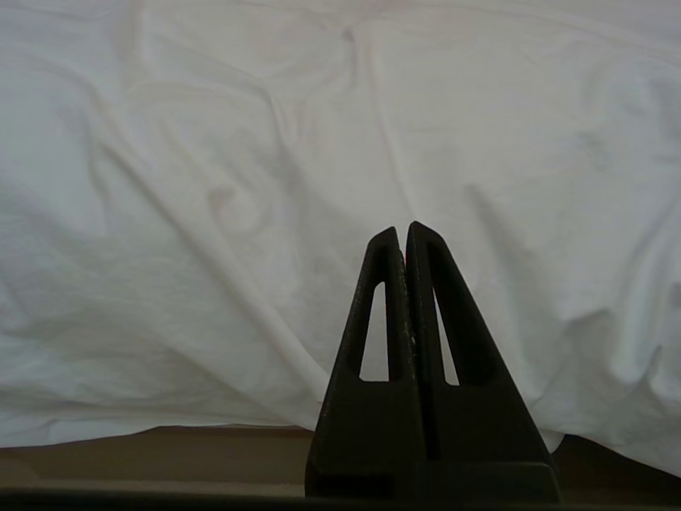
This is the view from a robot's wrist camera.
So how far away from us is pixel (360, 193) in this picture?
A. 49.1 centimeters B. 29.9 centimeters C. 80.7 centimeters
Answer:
B
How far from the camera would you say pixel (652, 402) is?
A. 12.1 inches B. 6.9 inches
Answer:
A
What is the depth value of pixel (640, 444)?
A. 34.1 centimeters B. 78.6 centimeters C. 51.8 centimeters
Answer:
A
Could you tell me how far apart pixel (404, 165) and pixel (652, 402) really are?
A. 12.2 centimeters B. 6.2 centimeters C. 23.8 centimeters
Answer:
C
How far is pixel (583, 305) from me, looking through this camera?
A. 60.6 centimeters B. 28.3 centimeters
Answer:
B
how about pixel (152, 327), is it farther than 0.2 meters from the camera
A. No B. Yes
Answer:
B
